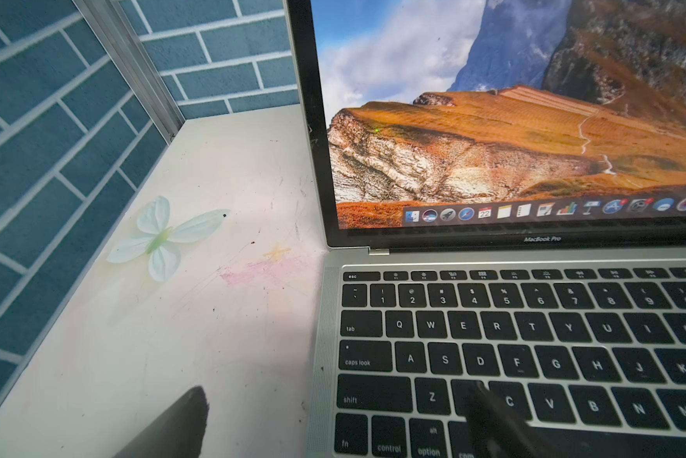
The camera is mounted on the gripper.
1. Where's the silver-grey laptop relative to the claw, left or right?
Right
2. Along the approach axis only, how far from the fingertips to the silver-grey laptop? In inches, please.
3 in
